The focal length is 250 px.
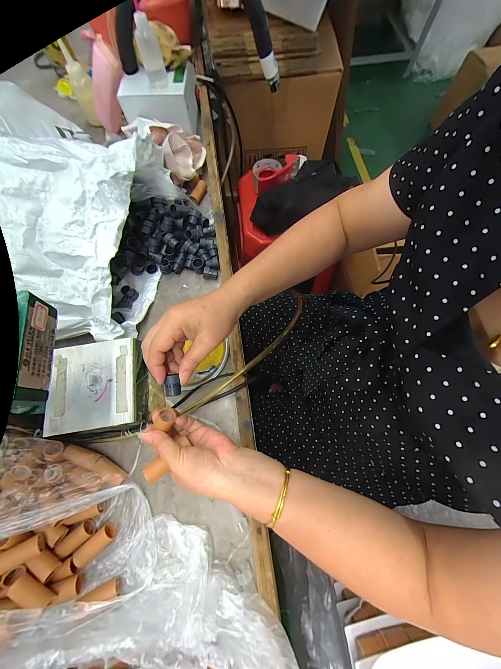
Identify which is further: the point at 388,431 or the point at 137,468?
the point at 137,468

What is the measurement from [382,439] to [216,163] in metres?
0.59

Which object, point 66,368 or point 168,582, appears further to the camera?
point 66,368

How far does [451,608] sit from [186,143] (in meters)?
0.71

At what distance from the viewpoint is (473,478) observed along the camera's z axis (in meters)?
0.15

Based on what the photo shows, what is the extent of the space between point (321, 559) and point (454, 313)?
0.825 feet

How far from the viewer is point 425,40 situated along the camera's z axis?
136.4 centimetres

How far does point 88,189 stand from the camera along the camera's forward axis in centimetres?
33.6

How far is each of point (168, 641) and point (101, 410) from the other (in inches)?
9.92

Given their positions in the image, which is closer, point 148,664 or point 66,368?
point 148,664

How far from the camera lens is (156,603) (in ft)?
0.95

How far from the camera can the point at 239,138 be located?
2.502 ft

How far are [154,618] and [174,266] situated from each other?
0.47 meters

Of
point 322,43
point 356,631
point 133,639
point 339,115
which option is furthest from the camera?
point 339,115

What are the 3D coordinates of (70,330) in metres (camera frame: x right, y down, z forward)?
(-0.285, -0.006, 0.391)

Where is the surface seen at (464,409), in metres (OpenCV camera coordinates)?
(0.141, 0.050, 0.163)

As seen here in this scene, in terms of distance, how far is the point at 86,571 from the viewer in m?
0.31

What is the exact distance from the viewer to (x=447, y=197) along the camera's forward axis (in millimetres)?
176

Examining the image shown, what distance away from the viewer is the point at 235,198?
0.95 metres

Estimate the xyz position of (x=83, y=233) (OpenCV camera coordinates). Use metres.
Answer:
(-0.229, -0.138, 0.338)

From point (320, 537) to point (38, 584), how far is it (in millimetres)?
326

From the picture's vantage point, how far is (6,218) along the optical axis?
0.33 meters

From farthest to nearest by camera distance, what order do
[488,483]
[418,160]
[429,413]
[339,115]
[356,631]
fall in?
[339,115] > [356,631] > [418,160] > [429,413] > [488,483]
